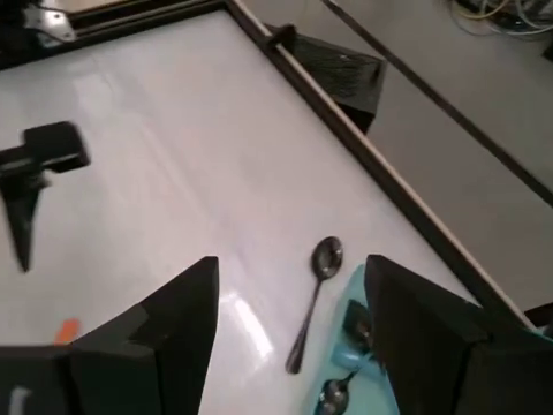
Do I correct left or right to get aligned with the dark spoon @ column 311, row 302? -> right
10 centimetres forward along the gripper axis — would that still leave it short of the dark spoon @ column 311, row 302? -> yep
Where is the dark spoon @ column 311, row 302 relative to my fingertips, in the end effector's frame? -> right 6.1 centimetres, down 20.7 centimetres, forward 28.5 centimetres
